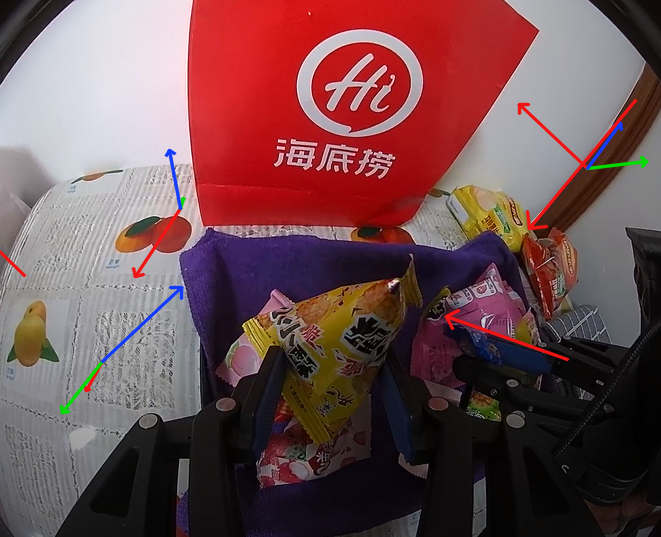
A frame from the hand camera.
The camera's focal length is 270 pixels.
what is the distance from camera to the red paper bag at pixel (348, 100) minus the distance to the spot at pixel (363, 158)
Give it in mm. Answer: -47 millimetres
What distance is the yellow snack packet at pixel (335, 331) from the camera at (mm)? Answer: 92 millimetres
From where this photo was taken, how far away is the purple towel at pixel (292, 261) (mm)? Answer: 206 millimetres
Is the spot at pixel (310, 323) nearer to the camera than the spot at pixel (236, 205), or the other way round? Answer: the spot at pixel (310, 323)
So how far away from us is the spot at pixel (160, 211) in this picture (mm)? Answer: 233 millimetres
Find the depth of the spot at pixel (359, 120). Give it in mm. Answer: 167 millimetres
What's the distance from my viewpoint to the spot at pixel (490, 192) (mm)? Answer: 332 millimetres
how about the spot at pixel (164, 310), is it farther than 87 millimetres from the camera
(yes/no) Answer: yes
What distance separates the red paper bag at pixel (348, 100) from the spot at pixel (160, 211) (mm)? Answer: 210 millimetres
